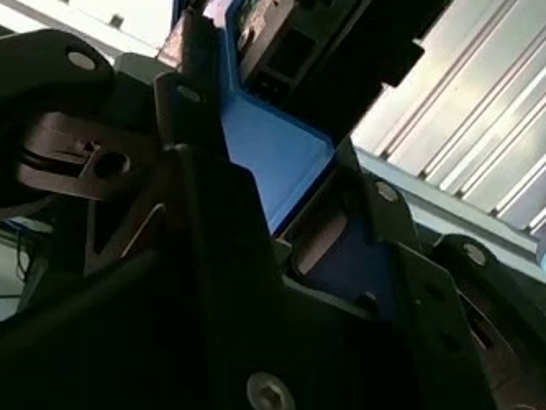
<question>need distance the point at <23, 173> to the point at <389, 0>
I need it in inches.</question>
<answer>3</answer>
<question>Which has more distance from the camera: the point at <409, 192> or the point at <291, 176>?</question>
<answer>point at <409, 192></answer>
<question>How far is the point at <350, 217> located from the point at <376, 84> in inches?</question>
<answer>1</answer>
